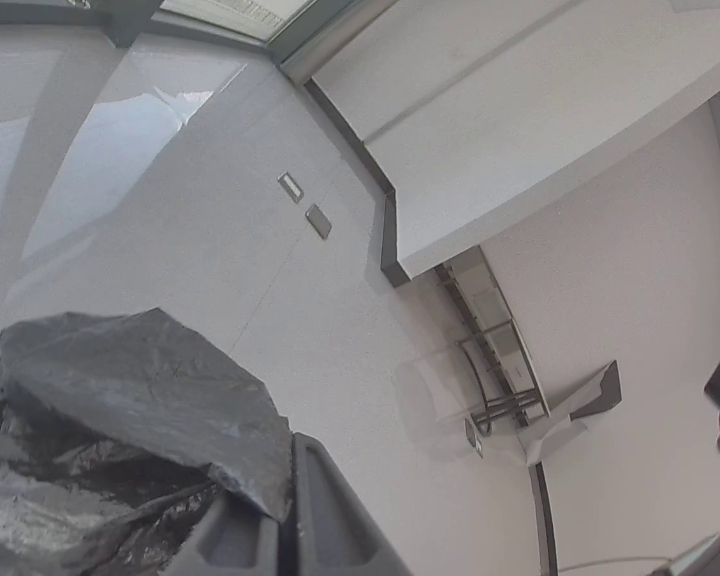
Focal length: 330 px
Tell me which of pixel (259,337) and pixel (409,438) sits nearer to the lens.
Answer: Pixel (259,337)
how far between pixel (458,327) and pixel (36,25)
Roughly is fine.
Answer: 10 ft
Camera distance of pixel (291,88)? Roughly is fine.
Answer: 6 ft
